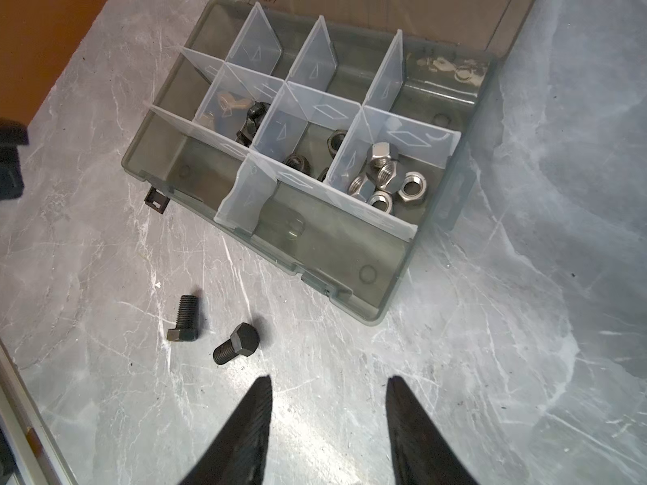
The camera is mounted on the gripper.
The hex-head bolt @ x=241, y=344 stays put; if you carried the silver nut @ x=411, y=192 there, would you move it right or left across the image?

Left.

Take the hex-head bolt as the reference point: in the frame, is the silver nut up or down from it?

Up.

